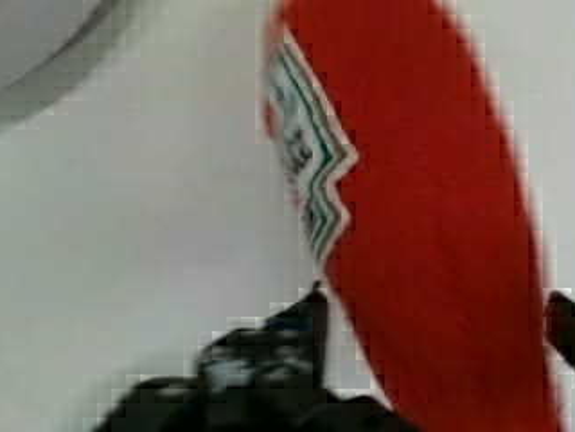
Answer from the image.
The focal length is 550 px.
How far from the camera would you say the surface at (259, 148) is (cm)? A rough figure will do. That's 22cm.
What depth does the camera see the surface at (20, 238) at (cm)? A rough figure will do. About 22cm.
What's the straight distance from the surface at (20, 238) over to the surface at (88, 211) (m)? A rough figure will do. Close to 0.03m.
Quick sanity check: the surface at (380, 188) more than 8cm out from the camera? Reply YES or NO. YES.
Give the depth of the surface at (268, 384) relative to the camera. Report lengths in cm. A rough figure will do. I'd estimate 10cm.
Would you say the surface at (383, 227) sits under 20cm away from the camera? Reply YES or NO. YES.
